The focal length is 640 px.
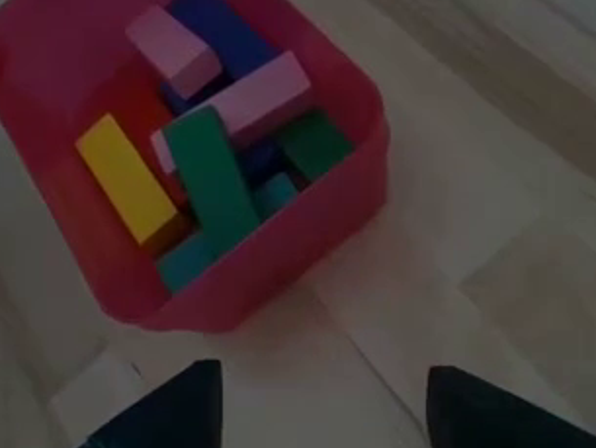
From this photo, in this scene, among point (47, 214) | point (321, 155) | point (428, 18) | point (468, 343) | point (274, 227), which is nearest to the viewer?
point (274, 227)

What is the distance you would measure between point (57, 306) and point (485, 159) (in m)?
0.22

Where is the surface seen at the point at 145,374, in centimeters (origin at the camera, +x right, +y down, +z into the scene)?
(-7.1, 7.0, 28.7)

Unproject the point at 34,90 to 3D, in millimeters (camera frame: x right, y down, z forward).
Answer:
(-137, -68, 328)

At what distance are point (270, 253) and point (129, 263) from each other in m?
0.08

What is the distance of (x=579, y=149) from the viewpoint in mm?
265

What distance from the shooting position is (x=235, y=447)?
0.26 meters

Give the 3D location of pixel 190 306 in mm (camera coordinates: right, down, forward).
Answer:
(-40, 31, 232)

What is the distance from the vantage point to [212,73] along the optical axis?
30.1 centimetres

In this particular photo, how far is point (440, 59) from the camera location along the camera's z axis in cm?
30.0

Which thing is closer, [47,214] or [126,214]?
[126,214]

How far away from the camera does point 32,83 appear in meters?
0.33

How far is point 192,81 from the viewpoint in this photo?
0.980 ft

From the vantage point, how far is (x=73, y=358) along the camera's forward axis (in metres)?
0.30

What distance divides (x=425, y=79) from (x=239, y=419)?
0.17 meters

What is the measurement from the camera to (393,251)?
27.3 cm

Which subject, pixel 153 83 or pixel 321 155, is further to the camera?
pixel 153 83

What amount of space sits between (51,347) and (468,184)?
0.21 metres

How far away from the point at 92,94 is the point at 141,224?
9.5 cm

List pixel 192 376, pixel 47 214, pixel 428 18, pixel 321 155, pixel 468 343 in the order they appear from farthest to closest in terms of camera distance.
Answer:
pixel 47 214 > pixel 428 18 > pixel 321 155 > pixel 468 343 > pixel 192 376

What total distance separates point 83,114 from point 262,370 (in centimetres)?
17.6

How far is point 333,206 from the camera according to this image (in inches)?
9.48
